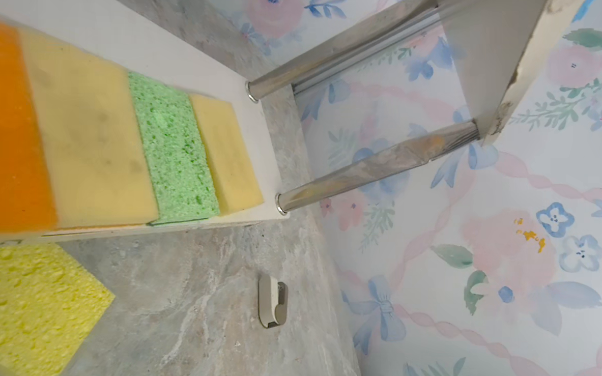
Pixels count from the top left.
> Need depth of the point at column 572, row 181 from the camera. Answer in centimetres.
62.5
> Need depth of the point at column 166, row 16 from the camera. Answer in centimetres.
51.0
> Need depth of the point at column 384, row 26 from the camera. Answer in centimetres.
42.9
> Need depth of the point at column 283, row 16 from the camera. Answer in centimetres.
72.8
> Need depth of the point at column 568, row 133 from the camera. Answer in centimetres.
64.1
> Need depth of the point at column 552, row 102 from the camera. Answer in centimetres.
66.3
